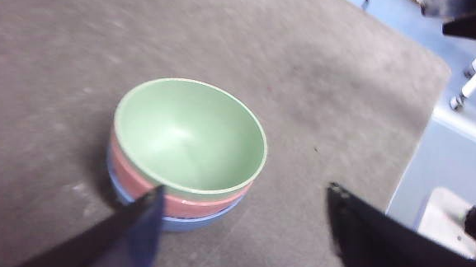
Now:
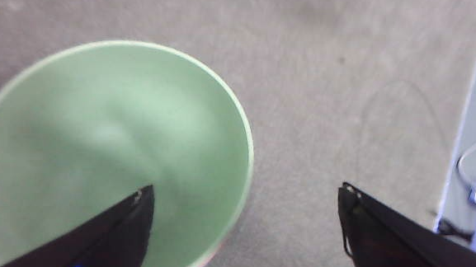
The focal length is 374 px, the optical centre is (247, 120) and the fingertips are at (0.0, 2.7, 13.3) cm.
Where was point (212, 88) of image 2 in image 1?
[246, 123]
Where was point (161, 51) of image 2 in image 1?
[218, 92]
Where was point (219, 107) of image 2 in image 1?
[247, 136]
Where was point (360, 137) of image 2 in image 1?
[320, 196]
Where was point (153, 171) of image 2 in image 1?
[191, 166]
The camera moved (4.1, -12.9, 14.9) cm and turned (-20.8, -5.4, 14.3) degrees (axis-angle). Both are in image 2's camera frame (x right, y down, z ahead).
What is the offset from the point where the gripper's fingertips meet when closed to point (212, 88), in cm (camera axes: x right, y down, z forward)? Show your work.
Same point in image 1: (246, 123)
Lens distortion: small
Corrected for the turn = (246, 123) rotated by (20.8, 5.4, -14.3) degrees = (265, -22)
Disparity in y = -22 − 88 = -110 px
Pixels from centre = -22 − 120 = -142 px
Depth = (focal length × move down − pixels from centre × move ahead) ÷ disparity = (374 × (-12.9) − (-142) × 14.9) ÷ (-110) = (-4824.6 − (-2115.8)) ÷ (-110) = -2708.8 ÷ (-110) = 24.6 cm
Right of the camera = (x − centre x) × depth ÷ focal length = (212 − 247) × 24.6 ÷ 374 = -2.3 cm
Down from the camera = (y − centre y) × depth ÷ focal length = (88 − 120) × 24.6 ÷ 374 = -2.1 cm
From the fingertips = (right, down, depth) − fingertips = (-2.3, -2.1, 24.6) − (0.0, 2.7, 13.3) = (-2.3, -4.8, 11.3) cm
Is that point where the fingertips would close? no
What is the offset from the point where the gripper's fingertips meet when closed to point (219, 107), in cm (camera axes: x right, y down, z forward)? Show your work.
Same point in image 1: (247, 136)
Lens distortion: small
Corrected for the turn = (247, 136) rotated by (20.8, 5.4, -14.3) degrees = (270, -8)
Disparity in y = -8 − 107 = -115 px
Pixels from centre = -8 − 120 = -128 px
Depth = (focal length × move down − pixels from centre × move ahead) ÷ disparity = (374 × (-12.9) − (-128) × 14.9) ÷ (-115) = (-4824.6 − (-1907.2)) ÷ (-115) = -2917.4 ÷ (-115) = 25.4 cm
Right of the camera = (x − centre x) × depth ÷ focal length = (219 − 247) × 25.4 ÷ 374 = -1.9 cm
Down from the camera = (y − centre y) × depth ÷ focal length = (107 − 120) × 25.4 ÷ 374 = -0.9 cm
From the fingertips = (right, down, depth) − fingertips = (-1.9, -0.9, 25.4) − (0.0, 2.7, 13.3) = (-1.9, -3.6, 12.1) cm
Is that point where the fingertips would close? no
